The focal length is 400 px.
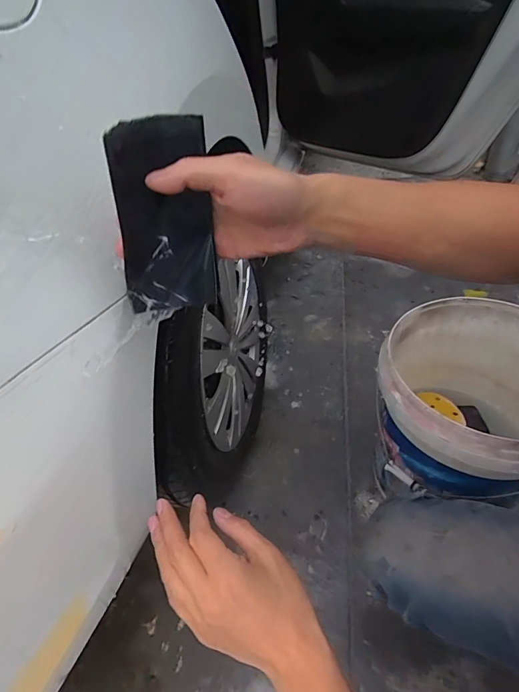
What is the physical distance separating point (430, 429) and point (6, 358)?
0.513 meters

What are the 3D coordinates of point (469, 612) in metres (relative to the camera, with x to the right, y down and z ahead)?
(0.228, 0.288, 0.430)

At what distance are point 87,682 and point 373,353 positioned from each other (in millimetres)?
950

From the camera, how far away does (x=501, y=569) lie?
419 millimetres

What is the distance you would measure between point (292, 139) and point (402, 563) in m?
1.457

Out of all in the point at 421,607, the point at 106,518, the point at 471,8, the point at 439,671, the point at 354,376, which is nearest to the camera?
the point at 106,518

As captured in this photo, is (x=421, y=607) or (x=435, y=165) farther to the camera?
(x=435, y=165)

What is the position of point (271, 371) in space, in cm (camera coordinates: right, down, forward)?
(3.3, 7.1, 113.6)

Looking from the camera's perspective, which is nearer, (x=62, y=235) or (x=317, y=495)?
(x=62, y=235)

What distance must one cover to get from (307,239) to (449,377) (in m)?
0.660

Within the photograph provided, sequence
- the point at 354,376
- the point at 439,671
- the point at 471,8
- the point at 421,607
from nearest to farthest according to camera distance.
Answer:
the point at 421,607 → the point at 439,671 → the point at 471,8 → the point at 354,376

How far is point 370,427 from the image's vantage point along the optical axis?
0.953m

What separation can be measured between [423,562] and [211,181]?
44.4 centimetres

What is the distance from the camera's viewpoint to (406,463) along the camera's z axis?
66.3 cm

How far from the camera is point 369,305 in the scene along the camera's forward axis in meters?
1.287

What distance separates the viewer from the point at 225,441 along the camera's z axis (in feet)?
2.496

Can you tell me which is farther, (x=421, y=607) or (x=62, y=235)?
(x=421, y=607)

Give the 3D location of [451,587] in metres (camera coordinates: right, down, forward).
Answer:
(0.208, 0.262, 0.432)

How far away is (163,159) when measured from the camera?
0.269 metres

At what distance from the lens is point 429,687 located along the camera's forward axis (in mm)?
608

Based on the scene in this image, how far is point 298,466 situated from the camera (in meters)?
0.910

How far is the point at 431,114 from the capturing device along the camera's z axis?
3.900 feet

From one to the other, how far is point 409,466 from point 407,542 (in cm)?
22.6
